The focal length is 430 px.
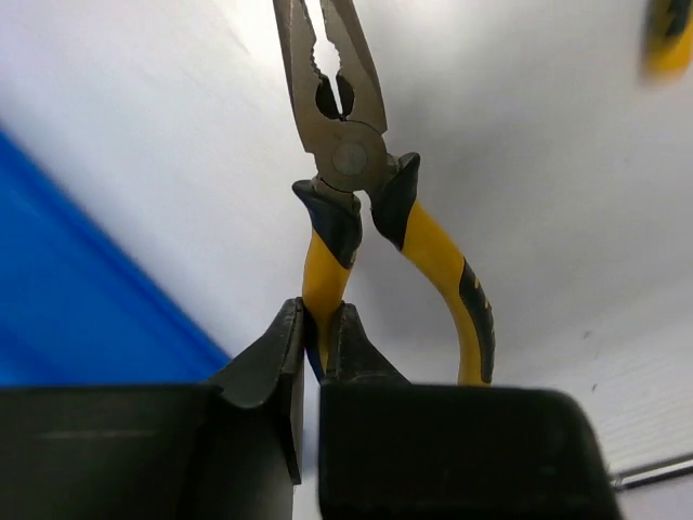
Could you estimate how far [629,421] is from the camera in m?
0.227

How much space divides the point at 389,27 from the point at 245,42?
58mm

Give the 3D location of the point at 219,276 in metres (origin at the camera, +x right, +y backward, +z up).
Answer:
(-0.062, -0.223, -0.007)

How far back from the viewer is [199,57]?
0.175 metres

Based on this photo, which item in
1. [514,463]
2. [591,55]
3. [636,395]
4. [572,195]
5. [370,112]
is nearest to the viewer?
[514,463]

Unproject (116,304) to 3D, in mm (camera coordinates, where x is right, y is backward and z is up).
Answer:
(-104, -198, -19)

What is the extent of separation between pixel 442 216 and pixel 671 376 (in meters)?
0.145

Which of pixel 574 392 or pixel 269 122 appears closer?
pixel 269 122

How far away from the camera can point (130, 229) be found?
0.217 meters

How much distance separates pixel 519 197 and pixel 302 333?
0.119 meters

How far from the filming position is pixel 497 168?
177mm

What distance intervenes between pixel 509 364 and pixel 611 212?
89 mm

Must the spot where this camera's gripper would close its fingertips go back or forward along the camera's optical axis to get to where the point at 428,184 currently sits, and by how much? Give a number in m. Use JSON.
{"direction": "forward", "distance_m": 0.035}

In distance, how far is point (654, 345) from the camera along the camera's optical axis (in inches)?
8.02

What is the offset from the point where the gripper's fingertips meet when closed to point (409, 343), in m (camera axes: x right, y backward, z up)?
(0.043, -0.075, -0.025)

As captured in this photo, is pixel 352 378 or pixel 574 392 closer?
pixel 352 378

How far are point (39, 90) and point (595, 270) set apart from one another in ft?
0.869

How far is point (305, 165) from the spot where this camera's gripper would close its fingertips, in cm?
7.3

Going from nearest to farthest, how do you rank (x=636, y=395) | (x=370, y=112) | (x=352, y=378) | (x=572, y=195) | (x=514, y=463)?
(x=514, y=463)
(x=352, y=378)
(x=370, y=112)
(x=572, y=195)
(x=636, y=395)

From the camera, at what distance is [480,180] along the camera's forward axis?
0.593ft

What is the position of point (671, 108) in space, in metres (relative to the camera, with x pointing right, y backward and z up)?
(0.126, -0.158, 0.058)

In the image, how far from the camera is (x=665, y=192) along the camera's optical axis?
6.77 inches

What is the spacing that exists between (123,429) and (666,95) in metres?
0.201

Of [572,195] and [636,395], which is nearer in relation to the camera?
[572,195]

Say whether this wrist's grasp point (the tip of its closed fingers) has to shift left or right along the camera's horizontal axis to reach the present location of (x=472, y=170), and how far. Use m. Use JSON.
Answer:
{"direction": "right", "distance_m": 0.062}

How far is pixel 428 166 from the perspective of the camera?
0.181m

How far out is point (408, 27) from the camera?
0.159m
